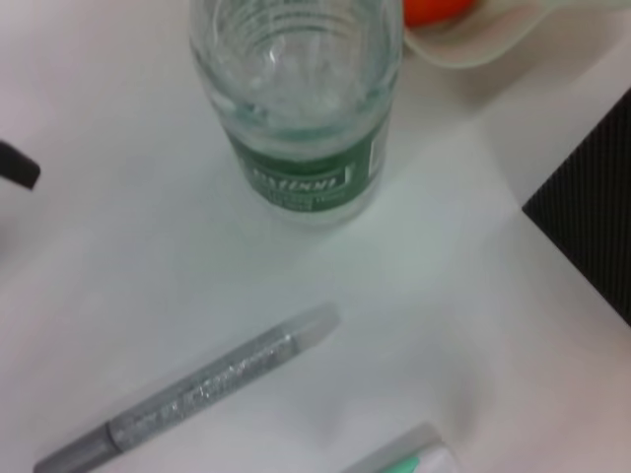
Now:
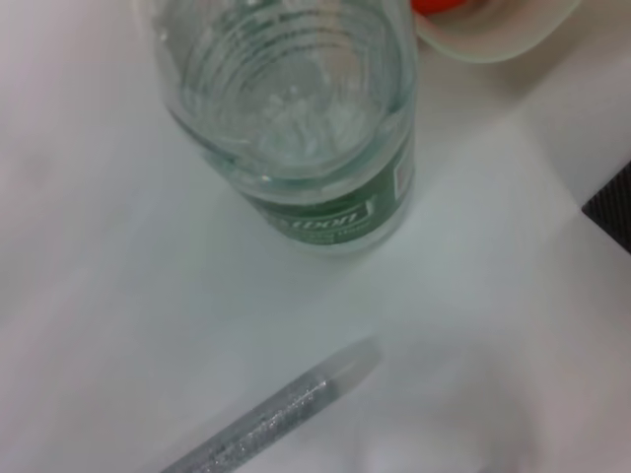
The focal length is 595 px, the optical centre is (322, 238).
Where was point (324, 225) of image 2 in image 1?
[307, 187]
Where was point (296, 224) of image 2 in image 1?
[282, 183]
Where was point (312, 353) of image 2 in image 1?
[279, 312]
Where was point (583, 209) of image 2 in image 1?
[523, 208]
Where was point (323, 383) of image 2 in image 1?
[288, 338]
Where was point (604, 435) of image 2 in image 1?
[529, 401]
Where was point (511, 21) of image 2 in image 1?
[479, 39]
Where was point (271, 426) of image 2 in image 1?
[238, 372]
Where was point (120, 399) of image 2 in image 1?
[97, 341]
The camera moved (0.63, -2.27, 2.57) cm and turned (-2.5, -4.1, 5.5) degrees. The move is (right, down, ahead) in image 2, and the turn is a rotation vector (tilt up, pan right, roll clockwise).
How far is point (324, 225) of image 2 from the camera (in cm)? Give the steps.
Same point in image 1: (307, 187)
Lens distortion: small
Corrected for the turn = (307, 187) rotated by (2.5, 4.1, -5.5) degrees = (343, 160)
Shift in y = 160 - 225 = -65 px
Pixels from centre = 160 - 238 = -78 px
Depth = (focal length * move down - pixels from centre * move ahead) / shift = (595 * (-2.27) - (-78) * 2.57) / (-65) = (-1350.65 - (-200.46)) / (-65) = -1150.19 / (-65) = 17.7 cm
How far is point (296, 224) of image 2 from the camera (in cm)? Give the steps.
Same point in image 1: (282, 183)
Lens distortion: small
Corrected for the turn = (282, 183) rotated by (2.5, 4.1, -5.5) degrees = (318, 159)
Shift in y = 159 - 224 = -65 px
Pixels from centre = 159 - 238 = -79 px
Depth = (focal length * move down - pixels from centre * move ahead) / shift = (595 * (-2.27) - (-79) * 2.57) / (-65) = (-1350.65 - (-203.03)) / (-65) = -1147.62 / (-65) = 17.7 cm
